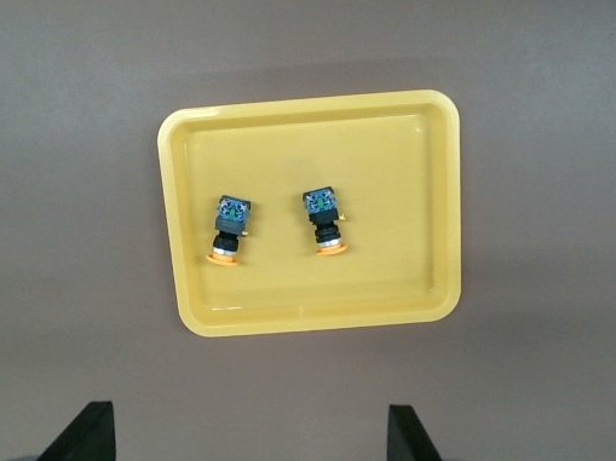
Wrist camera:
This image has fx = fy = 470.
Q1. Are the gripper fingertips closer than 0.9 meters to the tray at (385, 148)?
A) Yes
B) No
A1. A

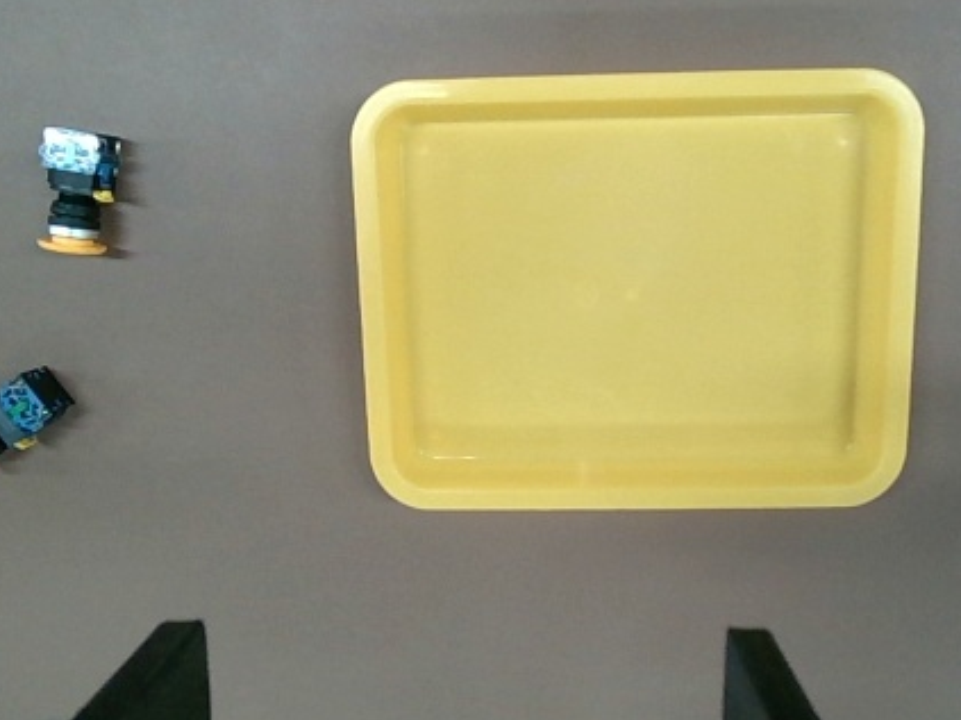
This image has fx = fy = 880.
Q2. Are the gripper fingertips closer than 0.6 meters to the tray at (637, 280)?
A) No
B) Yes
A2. B

